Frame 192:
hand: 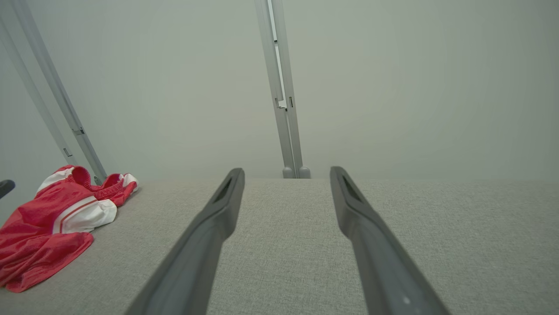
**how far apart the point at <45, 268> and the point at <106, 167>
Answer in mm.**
996 millimeters.

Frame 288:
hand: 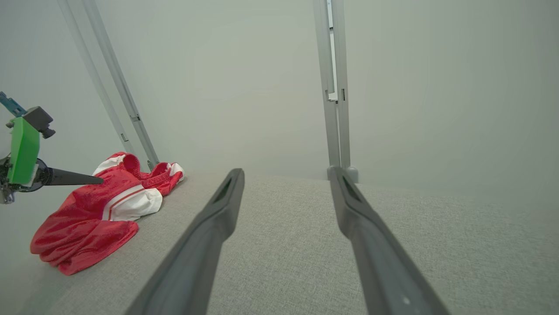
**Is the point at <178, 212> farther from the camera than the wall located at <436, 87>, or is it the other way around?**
The wall located at <436, 87>.

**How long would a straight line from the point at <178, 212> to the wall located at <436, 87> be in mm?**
678 millimeters.

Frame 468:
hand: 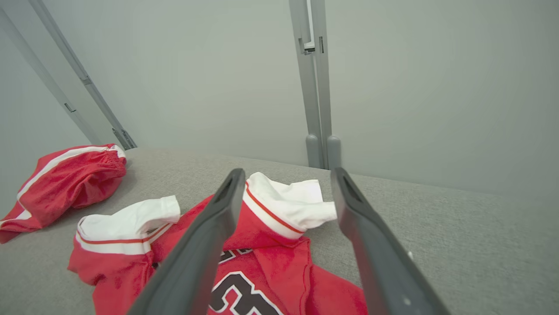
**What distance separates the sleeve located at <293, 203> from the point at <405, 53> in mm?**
419 millimeters.

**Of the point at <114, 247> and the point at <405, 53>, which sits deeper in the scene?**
The point at <405, 53>.

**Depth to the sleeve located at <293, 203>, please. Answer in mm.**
219 millimeters.

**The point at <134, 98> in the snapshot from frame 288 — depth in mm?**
1131 millimeters.

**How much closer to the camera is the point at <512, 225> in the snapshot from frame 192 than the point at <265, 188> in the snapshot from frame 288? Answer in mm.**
186 millimeters.

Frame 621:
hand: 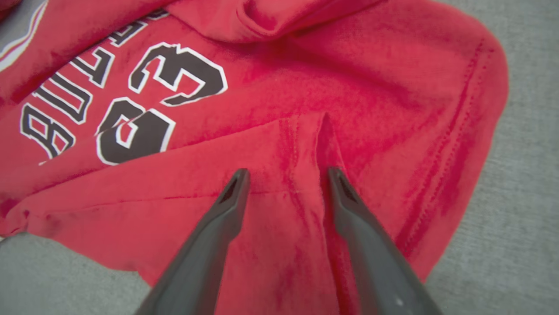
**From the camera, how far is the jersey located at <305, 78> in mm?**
123 millimeters.

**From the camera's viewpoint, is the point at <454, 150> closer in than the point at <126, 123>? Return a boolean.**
True

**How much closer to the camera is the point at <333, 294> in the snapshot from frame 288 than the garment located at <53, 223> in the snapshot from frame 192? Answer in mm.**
152 millimeters.

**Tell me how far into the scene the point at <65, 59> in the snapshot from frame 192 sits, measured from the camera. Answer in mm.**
921 millimeters.

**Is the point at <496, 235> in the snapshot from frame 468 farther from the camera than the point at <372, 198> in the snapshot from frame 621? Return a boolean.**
True

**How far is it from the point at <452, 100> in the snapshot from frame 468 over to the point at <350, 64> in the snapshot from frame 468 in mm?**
228 millimeters.

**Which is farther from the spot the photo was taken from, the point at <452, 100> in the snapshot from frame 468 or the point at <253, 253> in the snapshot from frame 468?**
The point at <452, 100> in the snapshot from frame 468.

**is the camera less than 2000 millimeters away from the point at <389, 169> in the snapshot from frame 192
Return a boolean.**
True

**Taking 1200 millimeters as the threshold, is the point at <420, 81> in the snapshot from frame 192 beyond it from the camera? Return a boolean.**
False

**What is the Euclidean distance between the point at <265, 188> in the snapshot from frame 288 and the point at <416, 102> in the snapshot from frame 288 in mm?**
470 millimeters.

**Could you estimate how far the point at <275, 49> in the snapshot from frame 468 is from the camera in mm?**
551 millimeters.

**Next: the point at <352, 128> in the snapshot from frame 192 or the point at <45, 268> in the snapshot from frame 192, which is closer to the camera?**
The point at <45, 268> in the snapshot from frame 192.

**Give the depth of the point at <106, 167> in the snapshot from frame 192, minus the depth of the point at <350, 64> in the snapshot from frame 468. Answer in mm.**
645 millimeters.

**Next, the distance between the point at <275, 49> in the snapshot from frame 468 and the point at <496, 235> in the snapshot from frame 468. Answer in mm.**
543 millimeters.

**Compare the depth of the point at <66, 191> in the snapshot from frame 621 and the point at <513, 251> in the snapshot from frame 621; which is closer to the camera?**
The point at <513, 251> in the snapshot from frame 621.

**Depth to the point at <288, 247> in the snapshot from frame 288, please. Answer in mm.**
293 millimeters.

